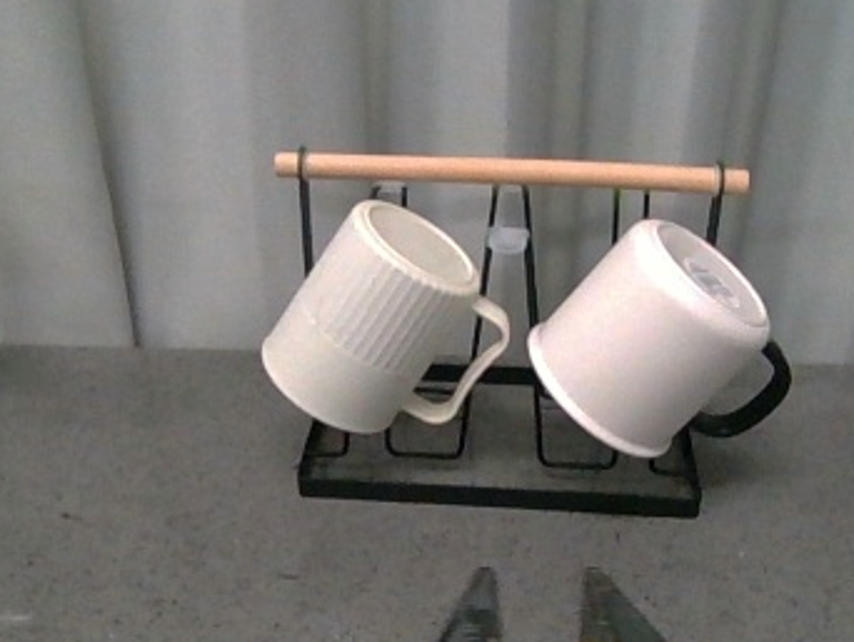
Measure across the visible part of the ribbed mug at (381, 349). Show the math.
True span ≈ 11.5 cm
Edges: (329, 427), (453, 242)
Span in the image = √((453 - 329)² + (427 - 242)²) = 223 px
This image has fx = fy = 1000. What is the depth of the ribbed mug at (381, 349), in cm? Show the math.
Distance = focal length × true span / span in the image = 1000 × 11.5 / 223 = 51.6 cm
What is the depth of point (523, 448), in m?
0.60
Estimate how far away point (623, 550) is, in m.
0.52
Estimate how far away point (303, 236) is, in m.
0.55
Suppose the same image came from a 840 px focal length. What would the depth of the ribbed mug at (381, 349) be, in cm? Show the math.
Distance = focal length × true span / span in the image = 840 × 11.5 / 223 = 43.3 cm
